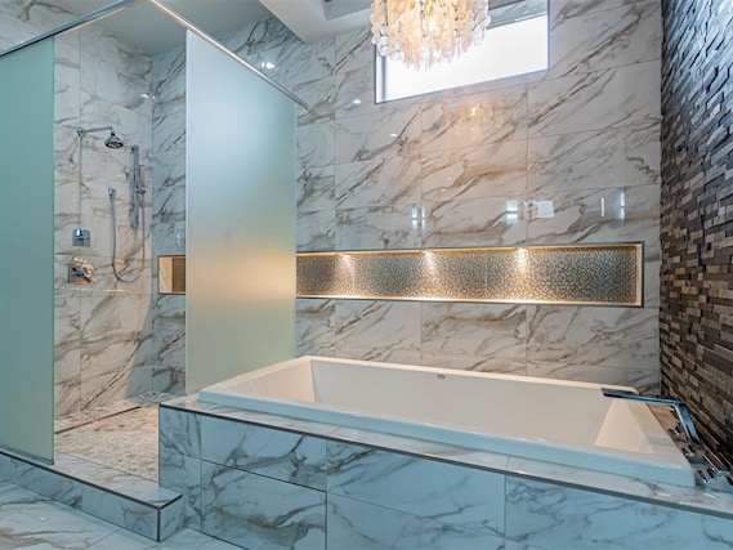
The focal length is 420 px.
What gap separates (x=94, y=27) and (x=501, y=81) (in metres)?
2.96

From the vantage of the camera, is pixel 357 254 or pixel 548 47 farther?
pixel 357 254

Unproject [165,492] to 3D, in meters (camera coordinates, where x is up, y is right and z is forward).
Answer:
(-0.91, -0.84, 1.76)

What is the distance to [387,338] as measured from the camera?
8.71ft

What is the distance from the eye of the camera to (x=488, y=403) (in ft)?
7.17

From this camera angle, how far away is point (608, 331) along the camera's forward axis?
217cm

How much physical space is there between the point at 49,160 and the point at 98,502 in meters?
1.59

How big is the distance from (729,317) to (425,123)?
1.78 metres

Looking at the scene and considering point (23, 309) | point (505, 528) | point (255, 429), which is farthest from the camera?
point (23, 309)

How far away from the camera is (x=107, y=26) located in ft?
10.3

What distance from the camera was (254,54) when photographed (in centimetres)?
308

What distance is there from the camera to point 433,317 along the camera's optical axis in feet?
8.29

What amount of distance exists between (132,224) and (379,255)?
6.83 feet

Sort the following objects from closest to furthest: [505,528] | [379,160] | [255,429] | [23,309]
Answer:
[505,528]
[255,429]
[23,309]
[379,160]

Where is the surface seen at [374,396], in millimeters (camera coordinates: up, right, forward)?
(-701, 44, 2444)

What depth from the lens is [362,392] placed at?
2473 millimetres

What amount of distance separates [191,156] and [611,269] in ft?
7.08

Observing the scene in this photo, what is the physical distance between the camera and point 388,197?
103 inches

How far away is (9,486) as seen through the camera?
207 cm

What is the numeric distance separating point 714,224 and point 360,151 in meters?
1.87

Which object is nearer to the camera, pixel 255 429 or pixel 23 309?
pixel 255 429

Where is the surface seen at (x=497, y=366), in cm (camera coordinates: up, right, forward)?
(-51, 74, 239)
